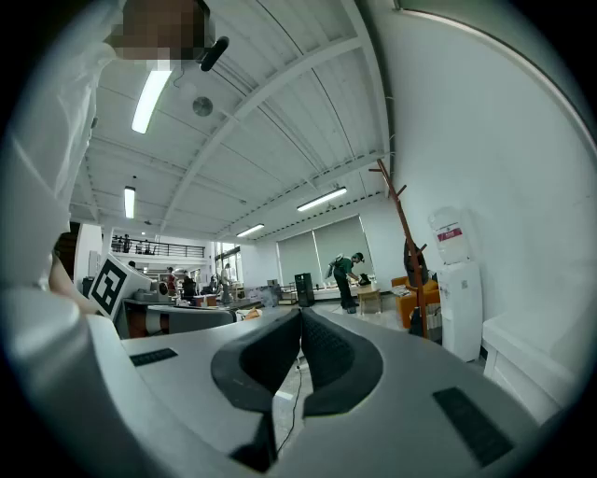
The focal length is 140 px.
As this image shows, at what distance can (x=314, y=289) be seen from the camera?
4.65 metres

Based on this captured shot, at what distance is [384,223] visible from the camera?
12.265 feet

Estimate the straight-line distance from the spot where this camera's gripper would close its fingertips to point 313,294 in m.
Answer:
4.82

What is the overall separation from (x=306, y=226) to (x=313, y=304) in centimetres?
269.1

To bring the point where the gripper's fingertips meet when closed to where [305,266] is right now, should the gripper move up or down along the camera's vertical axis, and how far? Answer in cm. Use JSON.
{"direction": "down", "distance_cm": 89.5}

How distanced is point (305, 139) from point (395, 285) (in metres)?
3.40

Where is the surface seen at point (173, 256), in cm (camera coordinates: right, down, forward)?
(-470.7, 60.4, 416.9)

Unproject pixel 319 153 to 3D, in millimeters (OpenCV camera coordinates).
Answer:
(328, -1503, 2207)

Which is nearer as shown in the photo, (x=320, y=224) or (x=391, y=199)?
(x=391, y=199)

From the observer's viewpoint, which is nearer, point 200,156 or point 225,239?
point 200,156

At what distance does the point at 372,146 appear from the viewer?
2.10 m

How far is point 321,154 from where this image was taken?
7.334ft

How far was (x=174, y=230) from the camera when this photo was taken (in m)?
3.59

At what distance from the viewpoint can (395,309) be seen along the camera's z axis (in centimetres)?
236.9

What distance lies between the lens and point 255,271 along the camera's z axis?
5.50 meters

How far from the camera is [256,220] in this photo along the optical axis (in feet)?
14.12

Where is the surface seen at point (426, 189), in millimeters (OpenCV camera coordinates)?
(1637, -662, 1402)

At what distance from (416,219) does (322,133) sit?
224.2 cm

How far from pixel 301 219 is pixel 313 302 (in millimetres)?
2872

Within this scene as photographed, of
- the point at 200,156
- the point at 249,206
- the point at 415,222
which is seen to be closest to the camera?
the point at 200,156

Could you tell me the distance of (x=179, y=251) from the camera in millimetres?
4345

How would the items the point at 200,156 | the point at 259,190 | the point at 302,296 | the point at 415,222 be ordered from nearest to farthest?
the point at 200,156, the point at 415,222, the point at 259,190, the point at 302,296

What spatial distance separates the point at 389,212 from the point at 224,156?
4.25 metres

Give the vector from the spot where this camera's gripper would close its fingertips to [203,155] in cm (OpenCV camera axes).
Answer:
(-129.8, -119.5, 140.0)

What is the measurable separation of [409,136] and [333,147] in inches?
47.29

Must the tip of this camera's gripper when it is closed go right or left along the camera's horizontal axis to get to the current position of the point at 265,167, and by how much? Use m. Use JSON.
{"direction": "left", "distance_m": 0.629}

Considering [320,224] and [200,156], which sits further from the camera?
[320,224]
